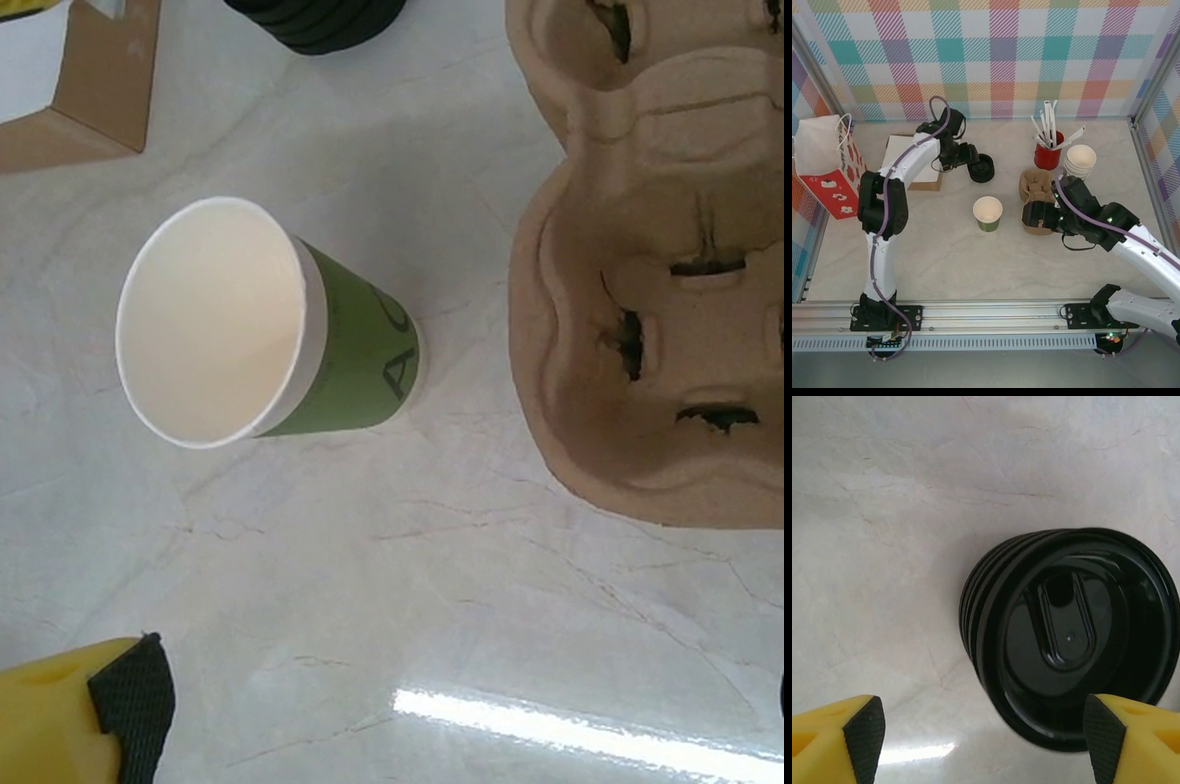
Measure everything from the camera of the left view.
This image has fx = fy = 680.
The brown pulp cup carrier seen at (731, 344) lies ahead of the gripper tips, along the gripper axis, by 12.7 centimetres.
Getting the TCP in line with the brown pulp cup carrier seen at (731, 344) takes 7.9 centimetres right and 0.1 centimetres up.
